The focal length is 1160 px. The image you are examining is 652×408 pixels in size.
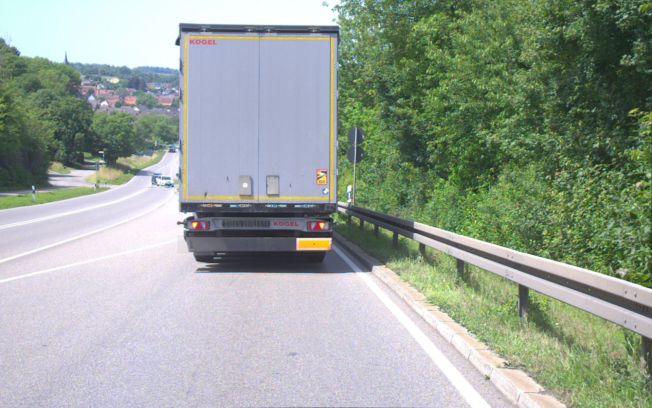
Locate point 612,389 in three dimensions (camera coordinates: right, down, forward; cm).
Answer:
(186, 121, 752)

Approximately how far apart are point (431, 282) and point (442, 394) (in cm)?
726

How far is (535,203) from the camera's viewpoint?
1980 centimetres

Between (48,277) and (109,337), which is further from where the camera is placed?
(48,277)

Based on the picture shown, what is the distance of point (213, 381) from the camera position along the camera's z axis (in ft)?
28.7

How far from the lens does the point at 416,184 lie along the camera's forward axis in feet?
130

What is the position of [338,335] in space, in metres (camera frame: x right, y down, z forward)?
(0.14, 1.31, 11.36)

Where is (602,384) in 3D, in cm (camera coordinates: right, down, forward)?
(183, 120, 763)

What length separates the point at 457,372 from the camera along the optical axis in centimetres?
929

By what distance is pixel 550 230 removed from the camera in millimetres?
19412

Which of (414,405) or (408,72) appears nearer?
(414,405)

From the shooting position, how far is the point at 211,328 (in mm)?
11821

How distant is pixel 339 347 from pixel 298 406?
2.68 meters

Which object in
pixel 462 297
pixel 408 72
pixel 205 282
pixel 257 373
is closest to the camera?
pixel 257 373

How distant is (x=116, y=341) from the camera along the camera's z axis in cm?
1094

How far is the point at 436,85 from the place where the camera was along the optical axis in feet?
108

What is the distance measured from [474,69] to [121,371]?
1890 centimetres

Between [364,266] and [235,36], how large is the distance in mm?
4626

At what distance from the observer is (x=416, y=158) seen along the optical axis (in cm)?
3950

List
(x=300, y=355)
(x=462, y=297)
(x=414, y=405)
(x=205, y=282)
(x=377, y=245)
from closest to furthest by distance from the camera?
1. (x=414, y=405)
2. (x=300, y=355)
3. (x=462, y=297)
4. (x=205, y=282)
5. (x=377, y=245)

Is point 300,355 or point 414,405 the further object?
point 300,355

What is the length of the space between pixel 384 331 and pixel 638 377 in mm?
4581

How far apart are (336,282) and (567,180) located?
483cm
